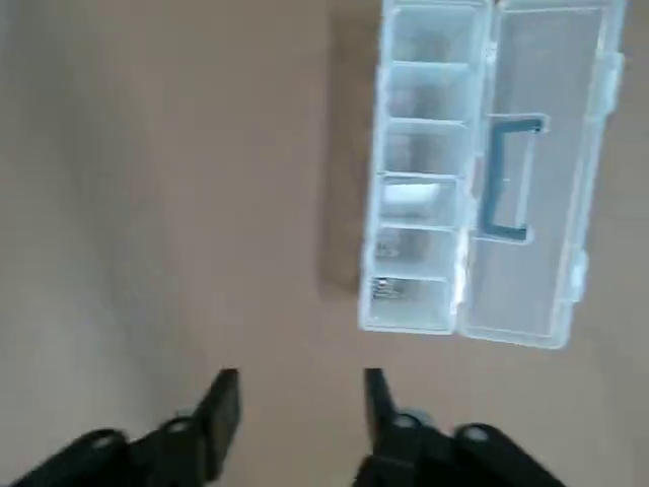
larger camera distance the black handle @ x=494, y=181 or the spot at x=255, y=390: the spot at x=255, y=390
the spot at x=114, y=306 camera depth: 548 mm
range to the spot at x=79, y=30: 486 mm
